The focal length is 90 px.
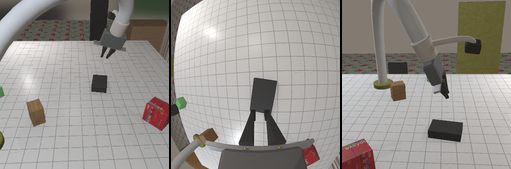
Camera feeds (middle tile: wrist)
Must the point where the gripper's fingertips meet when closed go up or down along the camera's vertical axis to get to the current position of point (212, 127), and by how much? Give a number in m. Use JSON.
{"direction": "down", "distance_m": 0.149}

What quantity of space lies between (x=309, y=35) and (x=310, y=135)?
0.339 m

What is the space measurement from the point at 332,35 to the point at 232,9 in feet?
1.248

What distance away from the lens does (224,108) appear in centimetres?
30.9

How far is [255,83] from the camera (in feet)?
0.806

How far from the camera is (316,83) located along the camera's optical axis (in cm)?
23.0

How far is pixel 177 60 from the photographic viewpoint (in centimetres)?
35.8

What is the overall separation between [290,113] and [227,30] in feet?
1.166

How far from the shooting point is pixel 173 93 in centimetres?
181.4

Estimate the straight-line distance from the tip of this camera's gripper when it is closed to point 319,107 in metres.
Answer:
0.225

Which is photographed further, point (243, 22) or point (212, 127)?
point (212, 127)

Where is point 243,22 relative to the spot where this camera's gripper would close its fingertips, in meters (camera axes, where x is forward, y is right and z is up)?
(0.123, -0.047, 0.256)

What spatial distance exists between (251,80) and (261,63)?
0.058 m

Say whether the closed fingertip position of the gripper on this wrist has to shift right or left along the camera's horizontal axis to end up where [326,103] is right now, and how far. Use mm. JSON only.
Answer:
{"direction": "right", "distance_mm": 225}

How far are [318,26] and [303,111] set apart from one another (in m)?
0.288

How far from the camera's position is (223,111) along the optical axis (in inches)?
12.26

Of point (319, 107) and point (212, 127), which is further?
point (212, 127)

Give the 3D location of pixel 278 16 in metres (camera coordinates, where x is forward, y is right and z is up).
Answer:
(0.231, 0.079, 0.222)

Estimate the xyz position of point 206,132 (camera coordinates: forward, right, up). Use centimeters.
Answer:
(29.2, -20.0, -19.9)

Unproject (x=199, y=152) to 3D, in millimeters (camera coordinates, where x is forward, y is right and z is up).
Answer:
(416, -394, -485)

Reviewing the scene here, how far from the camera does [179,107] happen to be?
32.6cm

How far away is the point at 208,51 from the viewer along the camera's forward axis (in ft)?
0.985

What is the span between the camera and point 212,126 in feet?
1.106

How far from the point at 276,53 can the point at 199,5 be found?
0.508 metres

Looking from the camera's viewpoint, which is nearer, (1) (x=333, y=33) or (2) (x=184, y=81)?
(1) (x=333, y=33)
